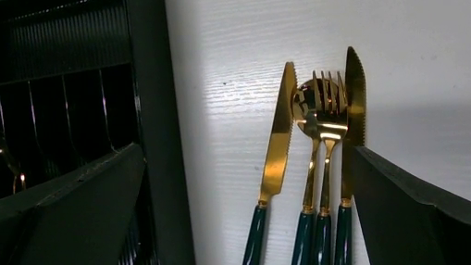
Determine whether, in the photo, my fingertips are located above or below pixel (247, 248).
above
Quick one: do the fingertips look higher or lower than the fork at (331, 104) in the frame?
lower
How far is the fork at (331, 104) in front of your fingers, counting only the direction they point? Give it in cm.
8.7 centimetres
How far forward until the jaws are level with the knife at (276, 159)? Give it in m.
0.072 metres
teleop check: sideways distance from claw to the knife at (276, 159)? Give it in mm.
right by 19 millimetres
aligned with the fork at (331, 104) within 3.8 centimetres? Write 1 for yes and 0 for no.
0
